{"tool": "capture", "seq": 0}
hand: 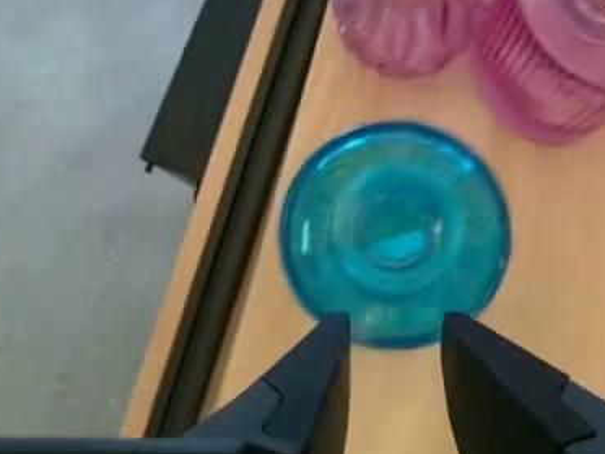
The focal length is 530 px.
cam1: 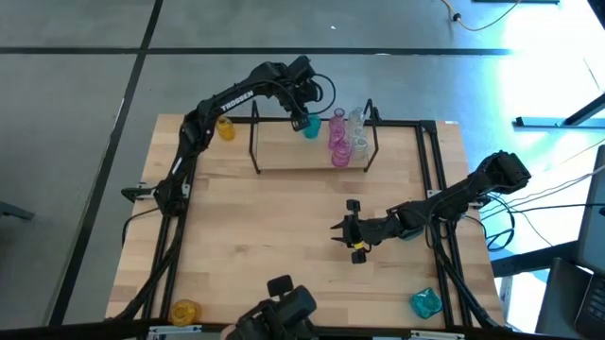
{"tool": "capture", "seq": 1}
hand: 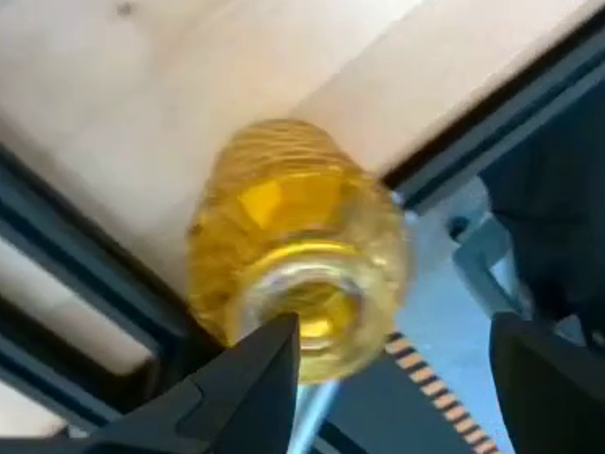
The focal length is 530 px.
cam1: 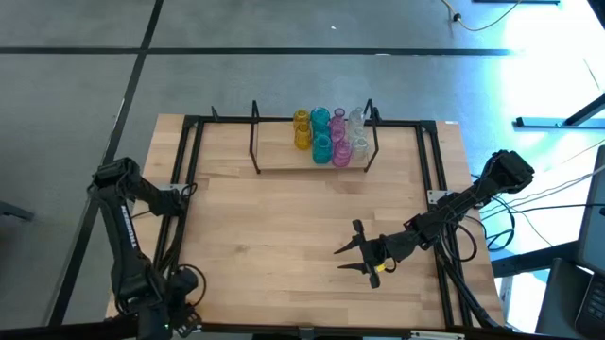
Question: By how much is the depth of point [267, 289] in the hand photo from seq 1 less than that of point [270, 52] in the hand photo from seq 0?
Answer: 5.3 inches

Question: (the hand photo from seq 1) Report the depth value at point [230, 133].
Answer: around 8.9 inches

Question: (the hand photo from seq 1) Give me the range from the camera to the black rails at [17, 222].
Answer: around 8.5 inches

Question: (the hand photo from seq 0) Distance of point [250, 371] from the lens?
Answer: around 9.1 inches

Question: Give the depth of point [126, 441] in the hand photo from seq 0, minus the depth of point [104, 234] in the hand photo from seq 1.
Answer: -7.9 inches

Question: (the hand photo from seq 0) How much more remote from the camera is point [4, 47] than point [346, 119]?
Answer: around 38.4 inches

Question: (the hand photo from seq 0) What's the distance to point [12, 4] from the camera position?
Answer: around 48.0 inches

